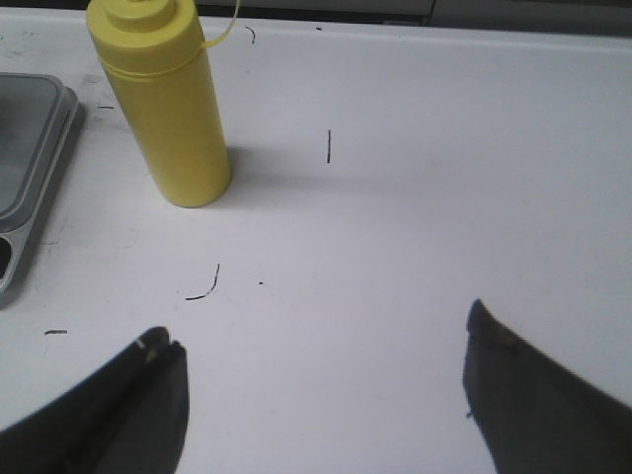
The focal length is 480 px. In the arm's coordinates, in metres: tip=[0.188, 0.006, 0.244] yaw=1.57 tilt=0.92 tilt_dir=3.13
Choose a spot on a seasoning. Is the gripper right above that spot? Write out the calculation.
Seasoning: pixel (163, 104)
Where the gripper would land: (321, 467)
Gap right in the picture ≈ -0.094 m
Gap up in the picture ≈ 0.186 m
Picture right, in the arm's axes = (cos(yaw), sin(yaw)) = (cos(1.57), sin(1.57)) = (0.001, 1.000)
Picture up, in the arm's axes = (-sin(yaw), cos(yaw)) = (-1.000, 0.001)
Move = gap right · picture right + gap up · picture up = -0.094 · (0.001, 1.000) + 0.186 · (-1.000, 0.001) = (-0.186, -0.094) m
Goal = tip + move = (0.188, 0.006) + (-0.186, -0.094) = (0.002, -0.088) m
Length of the move = √((-0.186)² + (-0.094)²) = 0.208 m
Lined up (within 0.02 m)? 0.208 ≥ 0.02, so no
